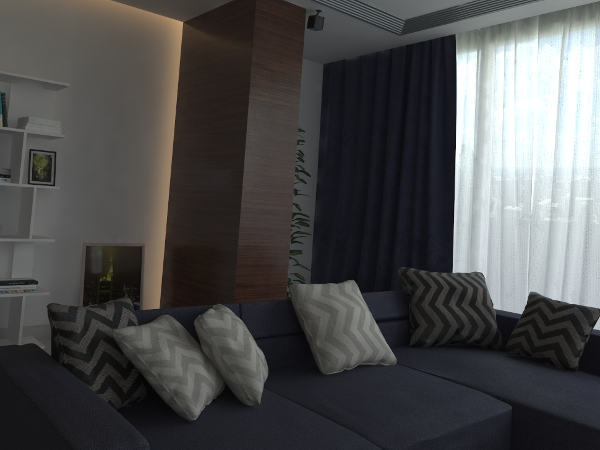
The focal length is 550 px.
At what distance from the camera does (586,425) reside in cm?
222

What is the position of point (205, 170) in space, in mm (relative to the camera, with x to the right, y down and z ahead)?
(-703, -408, 4052)

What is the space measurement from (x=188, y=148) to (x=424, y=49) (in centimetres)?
216

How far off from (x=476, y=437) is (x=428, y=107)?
118 inches

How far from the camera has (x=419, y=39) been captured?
4474 mm

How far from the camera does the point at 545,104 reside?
3834 mm

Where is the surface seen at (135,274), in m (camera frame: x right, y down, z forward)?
(-1.32, 0.39, 4.44)

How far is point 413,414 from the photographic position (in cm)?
217

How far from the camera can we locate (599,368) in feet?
9.74

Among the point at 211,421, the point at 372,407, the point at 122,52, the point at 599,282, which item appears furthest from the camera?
the point at 122,52

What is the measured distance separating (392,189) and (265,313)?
244 cm

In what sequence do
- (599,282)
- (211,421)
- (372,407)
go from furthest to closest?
(599,282) → (372,407) → (211,421)

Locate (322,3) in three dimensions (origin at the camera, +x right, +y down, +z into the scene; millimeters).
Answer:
(163, -1589, 3795)

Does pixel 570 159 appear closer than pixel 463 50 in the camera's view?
Yes

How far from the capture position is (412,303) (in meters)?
3.32

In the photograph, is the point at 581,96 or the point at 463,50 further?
the point at 463,50

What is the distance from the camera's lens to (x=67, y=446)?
4.27 feet

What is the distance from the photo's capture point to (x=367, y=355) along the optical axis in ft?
8.81

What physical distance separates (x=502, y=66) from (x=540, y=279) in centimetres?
161

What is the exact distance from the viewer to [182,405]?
74.4 inches

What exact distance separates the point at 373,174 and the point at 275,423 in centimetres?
323

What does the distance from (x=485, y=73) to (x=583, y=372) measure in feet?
7.61
